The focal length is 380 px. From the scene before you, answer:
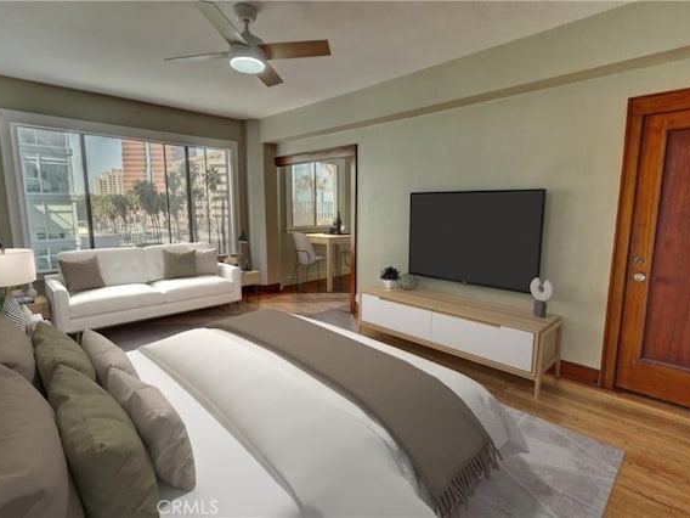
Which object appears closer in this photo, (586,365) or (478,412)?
(478,412)

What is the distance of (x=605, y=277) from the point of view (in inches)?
105

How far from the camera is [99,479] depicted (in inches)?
36.5

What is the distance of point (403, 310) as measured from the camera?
3.45 meters

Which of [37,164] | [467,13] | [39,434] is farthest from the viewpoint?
[37,164]

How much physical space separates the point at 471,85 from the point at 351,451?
2836 mm

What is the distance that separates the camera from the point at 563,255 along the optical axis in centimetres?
285

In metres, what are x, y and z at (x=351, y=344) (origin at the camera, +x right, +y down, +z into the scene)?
(0.04, 0.45, 2.01)

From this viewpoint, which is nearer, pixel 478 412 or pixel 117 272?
pixel 478 412

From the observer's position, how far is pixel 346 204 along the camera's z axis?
22.8 feet

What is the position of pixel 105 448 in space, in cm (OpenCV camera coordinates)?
(-58, 46, 94)

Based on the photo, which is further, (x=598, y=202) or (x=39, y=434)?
(x=598, y=202)

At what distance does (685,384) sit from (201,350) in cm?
299

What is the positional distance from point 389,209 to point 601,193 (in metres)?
1.98

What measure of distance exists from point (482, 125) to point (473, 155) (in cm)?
25

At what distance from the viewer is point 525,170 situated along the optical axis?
300 cm

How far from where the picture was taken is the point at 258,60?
235 centimetres

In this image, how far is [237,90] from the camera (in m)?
4.01

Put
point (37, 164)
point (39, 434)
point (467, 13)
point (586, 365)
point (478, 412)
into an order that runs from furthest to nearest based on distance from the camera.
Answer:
point (37, 164) → point (586, 365) → point (467, 13) → point (478, 412) → point (39, 434)

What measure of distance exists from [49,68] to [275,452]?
403 centimetres

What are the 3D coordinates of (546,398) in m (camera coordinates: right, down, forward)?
(1.42, 0.98, 2.66)

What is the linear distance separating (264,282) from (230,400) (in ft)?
14.2

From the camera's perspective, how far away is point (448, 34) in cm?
266
